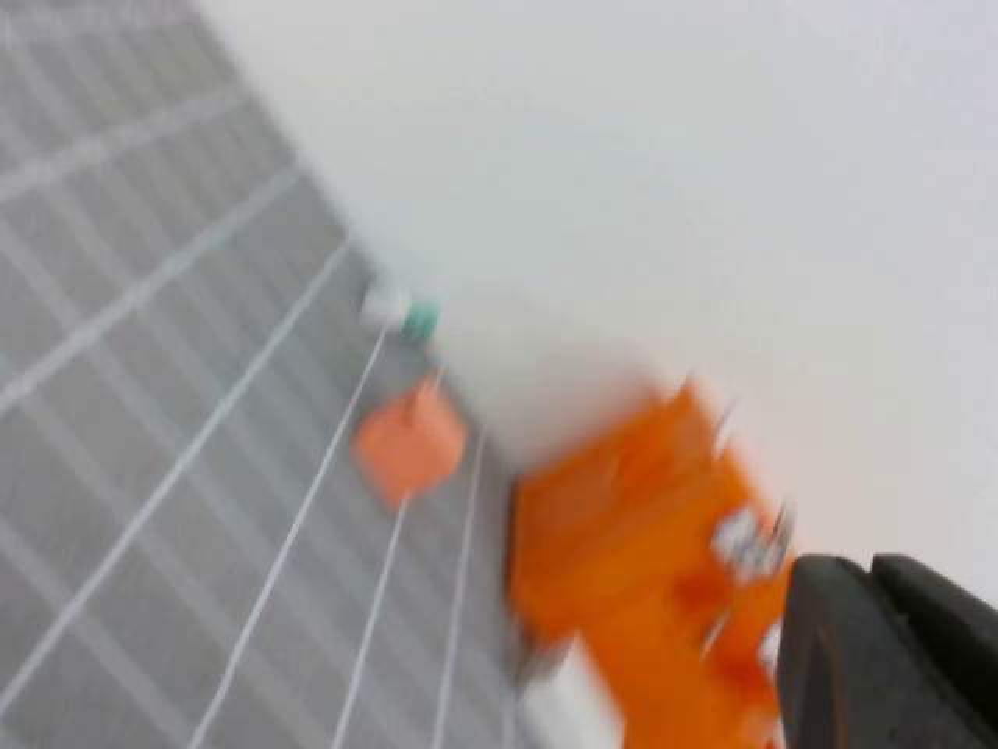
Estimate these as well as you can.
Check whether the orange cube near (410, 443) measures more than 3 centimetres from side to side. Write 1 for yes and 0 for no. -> 1
